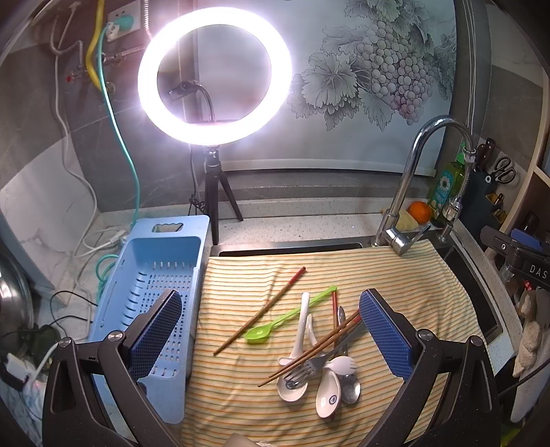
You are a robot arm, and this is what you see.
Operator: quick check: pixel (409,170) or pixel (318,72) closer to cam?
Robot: pixel (409,170)
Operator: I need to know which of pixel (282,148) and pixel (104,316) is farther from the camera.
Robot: pixel (282,148)
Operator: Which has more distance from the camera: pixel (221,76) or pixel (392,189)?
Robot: pixel (392,189)
